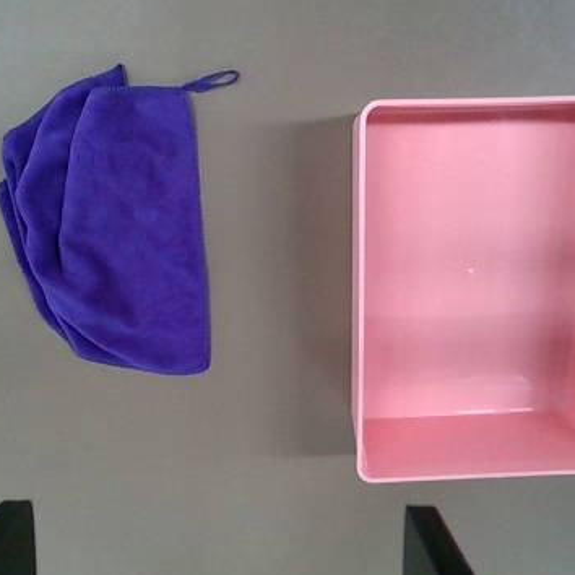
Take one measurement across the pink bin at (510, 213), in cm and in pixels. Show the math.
Actual size: about 33.0 cm
Edge pixels: (516, 99), (516, 475)
Apparent size = 475 - 99 = 376 px
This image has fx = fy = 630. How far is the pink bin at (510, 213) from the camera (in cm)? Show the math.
Distance = focal length * actual size / apparent size = 630 * 33.0 / 376 = 55.3 cm
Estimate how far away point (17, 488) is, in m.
0.661
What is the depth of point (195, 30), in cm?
54.0
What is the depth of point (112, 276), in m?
0.590
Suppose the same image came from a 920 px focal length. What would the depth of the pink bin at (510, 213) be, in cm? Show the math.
Distance = focal length * actual size / apparent size = 920 * 33.0 / 376 = 80.7 cm
